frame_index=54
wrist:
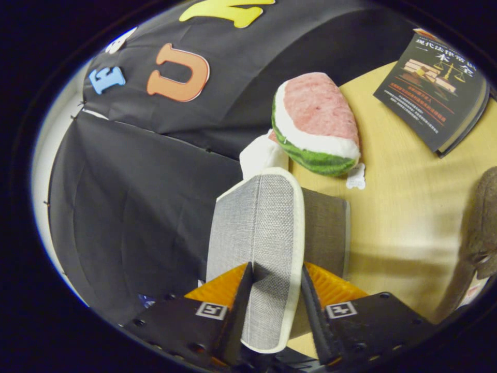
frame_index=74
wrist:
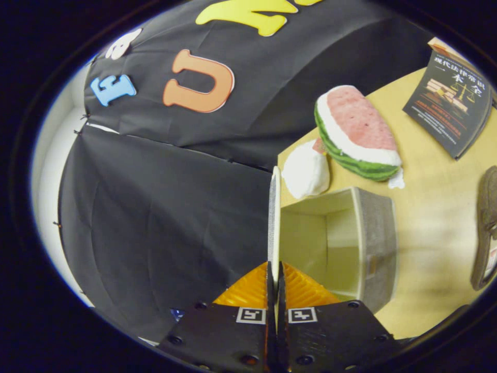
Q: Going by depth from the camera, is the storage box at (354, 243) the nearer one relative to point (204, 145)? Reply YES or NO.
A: YES
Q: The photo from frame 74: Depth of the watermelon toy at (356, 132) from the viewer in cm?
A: 25.1 centimetres
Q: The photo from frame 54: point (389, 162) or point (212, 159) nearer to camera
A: Point (389, 162)
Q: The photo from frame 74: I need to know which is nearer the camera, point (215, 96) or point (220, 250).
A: Point (215, 96)
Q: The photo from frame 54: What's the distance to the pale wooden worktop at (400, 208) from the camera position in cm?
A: 16.0 centimetres
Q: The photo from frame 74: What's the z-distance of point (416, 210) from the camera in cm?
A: 19.3 centimetres
